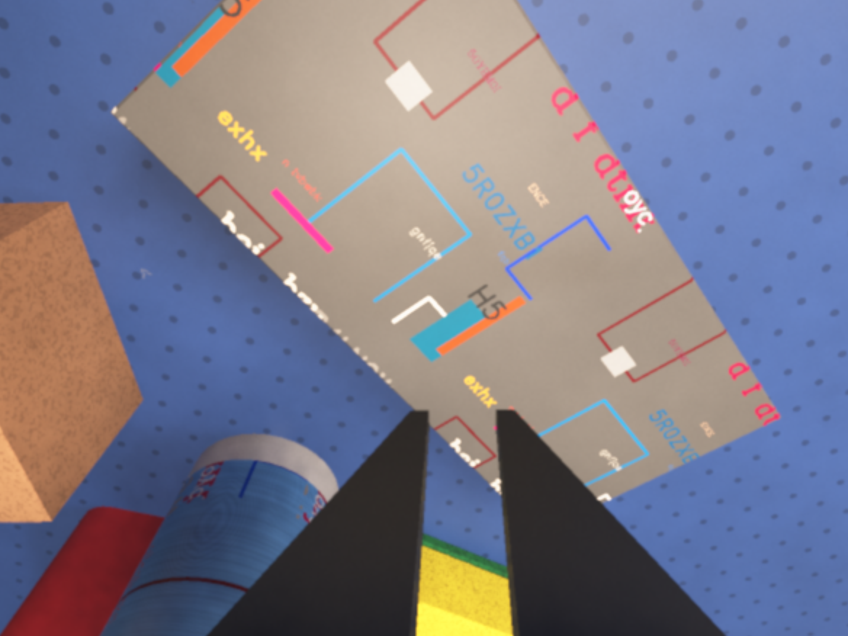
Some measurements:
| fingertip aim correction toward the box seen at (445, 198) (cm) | left by 0.4, up by 3.2 |
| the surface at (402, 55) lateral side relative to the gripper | left |
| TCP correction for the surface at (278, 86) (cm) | left by 4.4, up by 5.9 |
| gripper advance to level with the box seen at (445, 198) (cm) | 5.0 |
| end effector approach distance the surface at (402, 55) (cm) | 4.8 |
